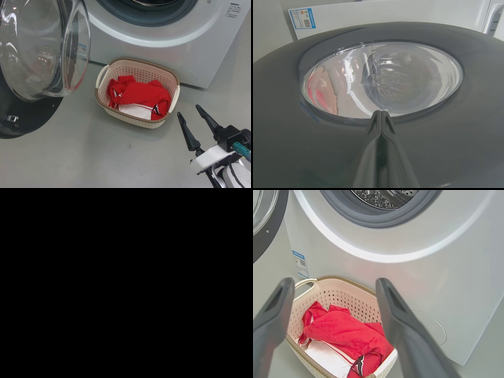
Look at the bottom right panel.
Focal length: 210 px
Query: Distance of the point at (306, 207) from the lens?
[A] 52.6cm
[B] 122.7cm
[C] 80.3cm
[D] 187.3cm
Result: [A] 52.6cm
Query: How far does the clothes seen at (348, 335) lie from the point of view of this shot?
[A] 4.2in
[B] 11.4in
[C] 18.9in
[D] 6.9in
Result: [C] 18.9in
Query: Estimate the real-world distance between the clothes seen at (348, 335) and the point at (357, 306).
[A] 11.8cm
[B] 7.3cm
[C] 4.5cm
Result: [A] 11.8cm
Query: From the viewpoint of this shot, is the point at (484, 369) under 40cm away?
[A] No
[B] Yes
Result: [A] No
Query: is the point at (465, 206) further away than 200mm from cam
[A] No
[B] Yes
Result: [B] Yes
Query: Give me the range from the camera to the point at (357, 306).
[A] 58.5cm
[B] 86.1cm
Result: [A] 58.5cm
